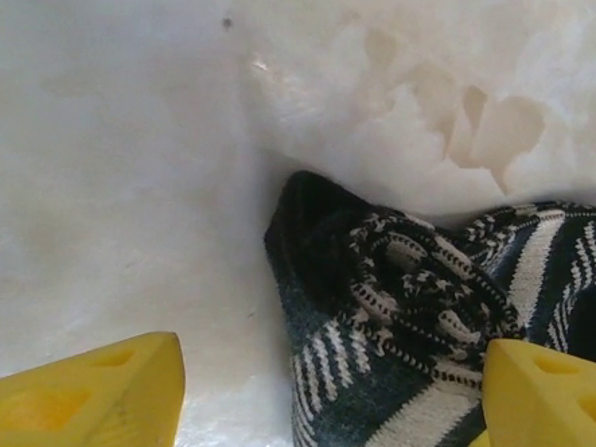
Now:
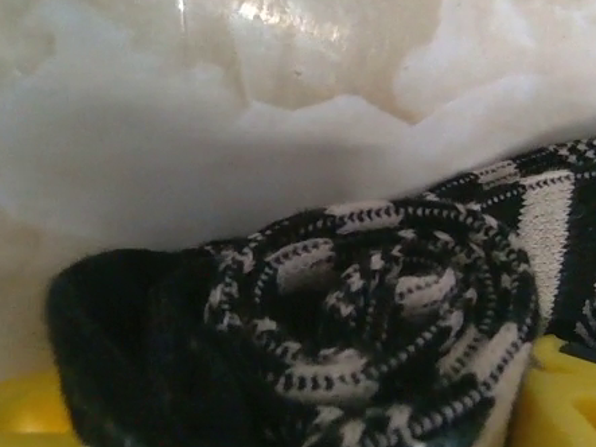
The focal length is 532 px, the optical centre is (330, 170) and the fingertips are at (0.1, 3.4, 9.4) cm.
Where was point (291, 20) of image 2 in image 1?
[479, 123]
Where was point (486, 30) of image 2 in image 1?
[556, 153]
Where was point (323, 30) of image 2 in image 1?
[489, 131]
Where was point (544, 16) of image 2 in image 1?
[584, 154]
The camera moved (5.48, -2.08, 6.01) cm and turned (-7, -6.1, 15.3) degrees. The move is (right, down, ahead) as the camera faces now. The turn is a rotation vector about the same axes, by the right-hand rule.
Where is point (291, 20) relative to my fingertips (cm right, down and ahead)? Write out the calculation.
Match in image 1: (479, 123)
Lens distortion: small
With the camera's turn undone = (479, 123) rotated by (7, 6.1, -15.3) degrees = (518, 6)
Parallax in x = 518 − 291 = 227 px
Pixels from centre = 518 − 330 = 188 px
Depth = (focal length × move right − pixels from centre × move ahead) ÷ parallax = (532 × 5.48 − 188 × 6.01) ÷ 227 = (2915.36 − 1129.88) ÷ 227 = 1785.48 ÷ 227 = 7.9 cm
Right of the camera = (x − centre x) × depth ÷ focal length = (291 − 330) × 7.9 ÷ 532 = -0.6 cm
Down from the camera = (y − centre y) × depth ÷ focal length = (20 − 170) × 7.9 ÷ 532 = -2.2 cm
From the fingertips = (right, down, depth) − fingertips = (-0.6, -2.2, 7.9) − (0.1, 3.4, 9.4) = (-0.7, -5.6, -1.5) cm
Is that point where the fingertips would close? no
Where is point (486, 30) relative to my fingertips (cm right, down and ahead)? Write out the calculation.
Match in image 1: (556, 153)
Lens distortion: small
With the camera's turn undone = (556, 153) rotated by (7, 6.1, -15.3) degrees = (608, 14)
Parallax in x = 608 − 486 = 122 px
Pixels from centre = 608 − 330 = 278 px
Depth = (focal length × move right − pixels from centre × move ahead) ÷ parallax = (532 × 5.48 − 278 × 6.01) ÷ 122 = (2915.36 − 1670.78) ÷ 122 = 1244.58 ÷ 122 = 10.2 cm
Right of the camera = (x − centre x) × depth ÷ focal length = (486 − 330) × 10.2 ÷ 532 = 3.0 cm
Down from the camera = (y − centre y) × depth ÷ focal length = (30 − 170) × 10.2 ÷ 532 = -2.7 cm
From the fingertips = (right, down, depth) − fingertips = (3.0, -2.7, 10.2) − (0.1, 3.4, 9.4) = (2.9, -6.1, 0.8) cm
Is that point where the fingertips would close? no
